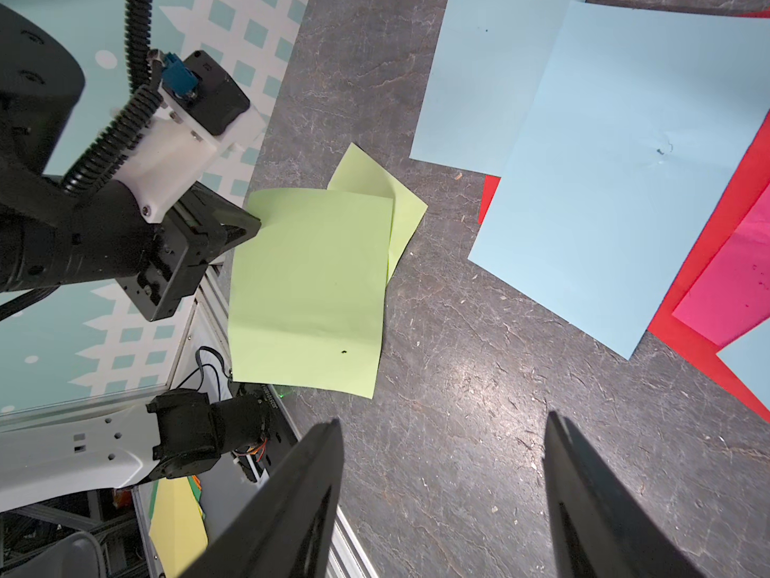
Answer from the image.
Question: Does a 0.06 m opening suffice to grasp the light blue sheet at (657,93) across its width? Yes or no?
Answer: No

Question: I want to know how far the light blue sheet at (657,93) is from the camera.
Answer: 0.251 m

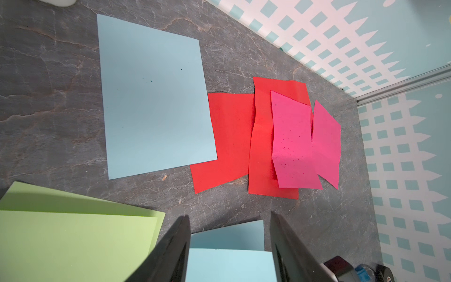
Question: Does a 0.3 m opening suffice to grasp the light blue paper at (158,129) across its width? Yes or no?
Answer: Yes

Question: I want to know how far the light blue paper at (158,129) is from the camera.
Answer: 0.228 m

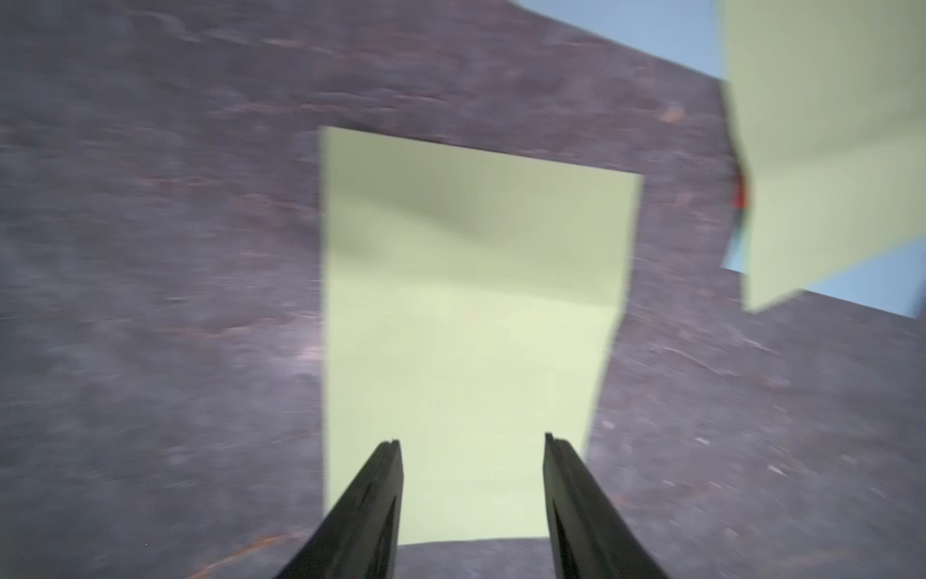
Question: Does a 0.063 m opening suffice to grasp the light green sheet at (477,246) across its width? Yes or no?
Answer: No

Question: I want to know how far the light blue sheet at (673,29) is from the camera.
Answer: 0.145 m

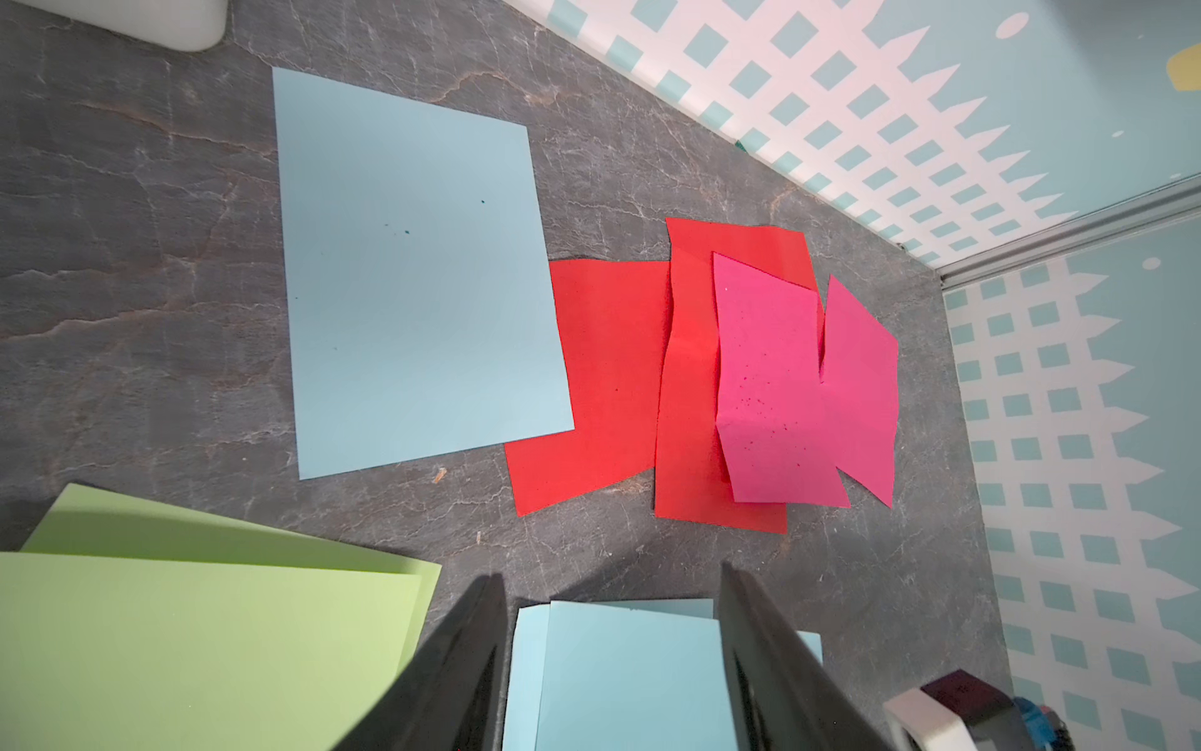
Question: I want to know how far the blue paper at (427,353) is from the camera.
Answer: 0.240 m

